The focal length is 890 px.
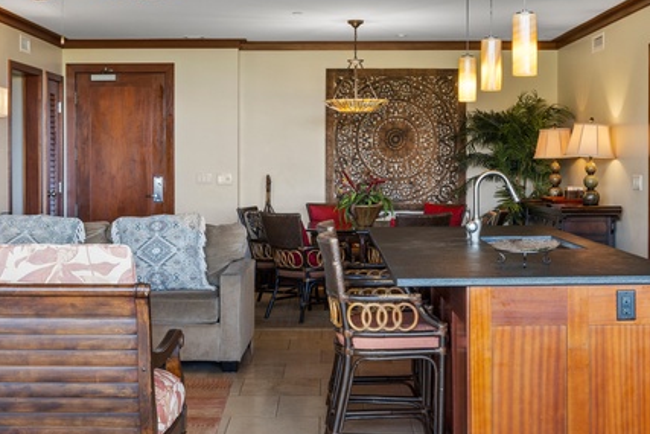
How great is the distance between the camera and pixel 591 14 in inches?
297

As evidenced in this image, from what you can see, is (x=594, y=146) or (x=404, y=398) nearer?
(x=404, y=398)

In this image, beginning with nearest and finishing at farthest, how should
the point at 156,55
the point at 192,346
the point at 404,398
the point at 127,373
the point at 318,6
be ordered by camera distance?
the point at 127,373
the point at 404,398
the point at 192,346
the point at 318,6
the point at 156,55

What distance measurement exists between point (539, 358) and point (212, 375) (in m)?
2.62

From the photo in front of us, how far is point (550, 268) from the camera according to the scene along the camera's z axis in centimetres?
339

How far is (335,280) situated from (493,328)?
73 centimetres

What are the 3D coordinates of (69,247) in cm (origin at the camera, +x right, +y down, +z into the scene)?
(-92, 11, 322)

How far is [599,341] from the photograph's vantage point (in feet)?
10.5

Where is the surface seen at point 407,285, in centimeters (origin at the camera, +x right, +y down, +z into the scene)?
(30, 25, 326)

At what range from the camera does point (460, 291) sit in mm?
3476

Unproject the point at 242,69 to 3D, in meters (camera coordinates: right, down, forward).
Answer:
(-0.87, -1.58, 9.47)

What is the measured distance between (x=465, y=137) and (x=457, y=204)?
0.71m

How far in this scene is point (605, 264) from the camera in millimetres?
3520

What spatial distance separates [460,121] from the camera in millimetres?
9467

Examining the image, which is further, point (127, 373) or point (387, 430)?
point (387, 430)

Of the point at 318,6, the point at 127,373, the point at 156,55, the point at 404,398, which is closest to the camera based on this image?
the point at 127,373

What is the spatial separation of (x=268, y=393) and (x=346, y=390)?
4.30ft

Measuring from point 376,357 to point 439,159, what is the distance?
20.0 feet

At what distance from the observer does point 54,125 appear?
9.02m

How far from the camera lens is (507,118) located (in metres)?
8.84

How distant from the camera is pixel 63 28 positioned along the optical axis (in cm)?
845

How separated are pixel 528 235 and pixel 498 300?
1.86 m

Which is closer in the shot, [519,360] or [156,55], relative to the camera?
[519,360]
